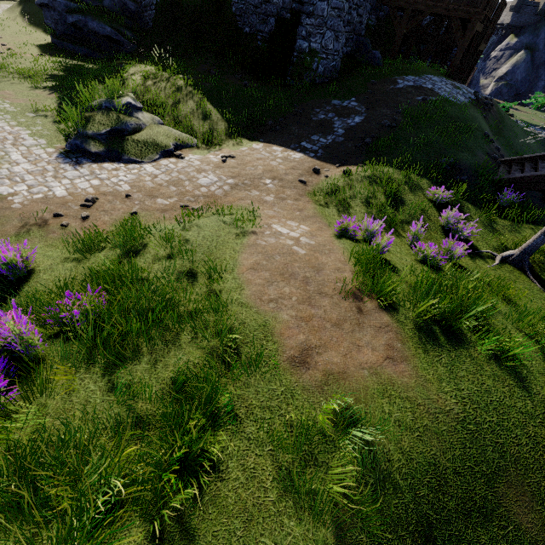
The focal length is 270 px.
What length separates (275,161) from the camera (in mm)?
10344

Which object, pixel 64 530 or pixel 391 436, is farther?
pixel 391 436

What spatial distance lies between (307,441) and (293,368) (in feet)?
2.94

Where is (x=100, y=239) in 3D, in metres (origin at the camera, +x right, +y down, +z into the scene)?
(-3.75, -0.72, 5.96)

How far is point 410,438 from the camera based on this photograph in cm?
348

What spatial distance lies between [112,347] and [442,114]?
14.7m

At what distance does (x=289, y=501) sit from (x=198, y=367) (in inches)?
67.0

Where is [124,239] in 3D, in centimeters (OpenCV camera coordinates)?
(-332, -74, 613)

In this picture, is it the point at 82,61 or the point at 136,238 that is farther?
the point at 82,61

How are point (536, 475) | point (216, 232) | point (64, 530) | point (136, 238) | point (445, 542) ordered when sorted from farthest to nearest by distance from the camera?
point (216, 232) > point (136, 238) > point (536, 475) > point (445, 542) > point (64, 530)

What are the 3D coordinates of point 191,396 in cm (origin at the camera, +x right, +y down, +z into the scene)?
(-94, 144, 316)

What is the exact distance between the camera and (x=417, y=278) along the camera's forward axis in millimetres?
5496

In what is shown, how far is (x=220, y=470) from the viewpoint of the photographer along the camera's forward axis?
9.46ft

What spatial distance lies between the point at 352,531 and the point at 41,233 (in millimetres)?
7921

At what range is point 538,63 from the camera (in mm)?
38750

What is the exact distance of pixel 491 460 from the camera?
354cm

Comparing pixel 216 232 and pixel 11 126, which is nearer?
pixel 216 232

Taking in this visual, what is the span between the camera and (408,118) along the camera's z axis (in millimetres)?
11445

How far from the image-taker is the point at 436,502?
3199 millimetres

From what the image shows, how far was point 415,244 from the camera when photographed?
7309 mm

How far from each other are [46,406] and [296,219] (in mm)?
6417

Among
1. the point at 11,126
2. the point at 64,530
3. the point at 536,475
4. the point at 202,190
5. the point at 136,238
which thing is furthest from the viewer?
the point at 11,126

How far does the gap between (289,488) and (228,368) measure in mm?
1491
